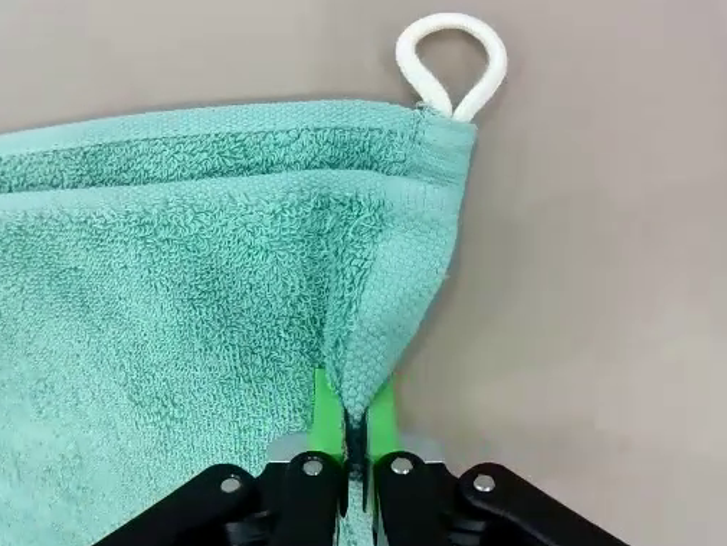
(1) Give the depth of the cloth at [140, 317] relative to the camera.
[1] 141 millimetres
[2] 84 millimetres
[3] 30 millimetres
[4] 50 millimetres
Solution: [1] 141 millimetres
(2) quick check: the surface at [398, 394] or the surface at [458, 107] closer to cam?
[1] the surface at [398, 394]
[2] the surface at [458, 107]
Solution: [2] the surface at [458, 107]
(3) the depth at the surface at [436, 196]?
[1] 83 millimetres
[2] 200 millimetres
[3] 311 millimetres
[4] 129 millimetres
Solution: [4] 129 millimetres
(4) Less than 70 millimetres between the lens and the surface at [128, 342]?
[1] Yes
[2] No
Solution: [2] No
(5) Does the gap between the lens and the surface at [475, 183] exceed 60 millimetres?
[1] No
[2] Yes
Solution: [2] Yes
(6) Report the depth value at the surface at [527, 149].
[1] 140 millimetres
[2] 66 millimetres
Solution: [1] 140 millimetres
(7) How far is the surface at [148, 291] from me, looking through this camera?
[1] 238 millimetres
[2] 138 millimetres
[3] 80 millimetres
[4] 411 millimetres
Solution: [2] 138 millimetres
